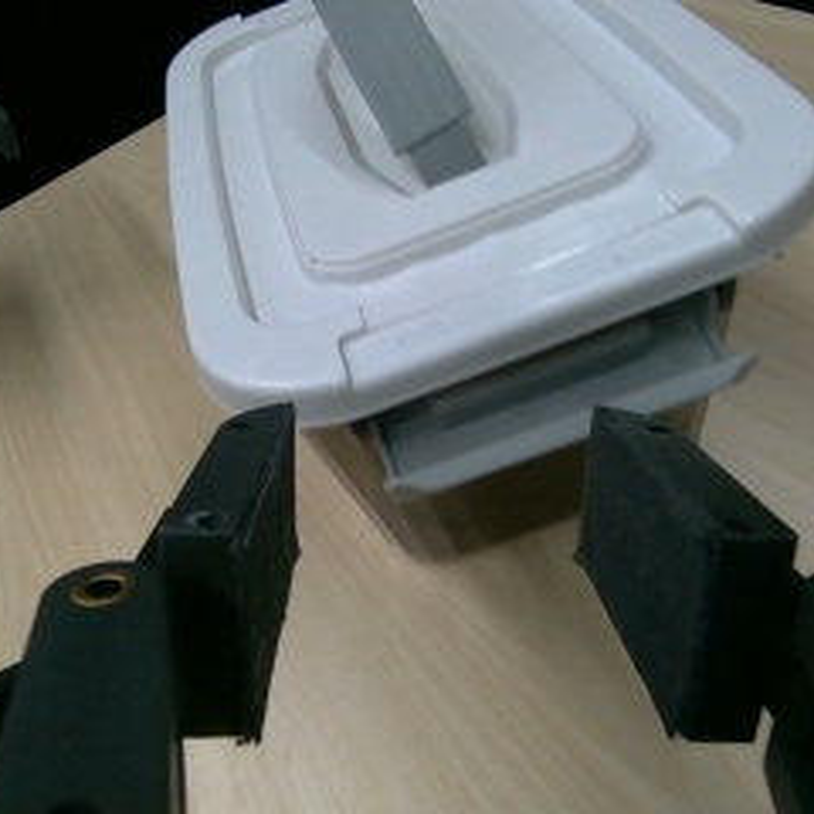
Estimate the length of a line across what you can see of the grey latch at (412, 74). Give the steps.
Actual span ~ 2.3 cm
Endpoints: (368, 100), (442, 58)
Span in the image = sqrt((442 - 368)**2 + (100 - 58)**2) = 85 px
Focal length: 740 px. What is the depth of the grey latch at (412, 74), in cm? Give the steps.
Depth = focal length * actual span / span in the image = 740 * 2.3 / 85 = 20.0 cm
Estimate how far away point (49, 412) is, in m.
0.408
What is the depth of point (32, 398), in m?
0.419
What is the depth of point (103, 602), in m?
0.066
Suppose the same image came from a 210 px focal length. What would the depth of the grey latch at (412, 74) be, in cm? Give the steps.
Depth = focal length * actual span / span in the image = 210 * 2.3 / 85 = 5.7 cm
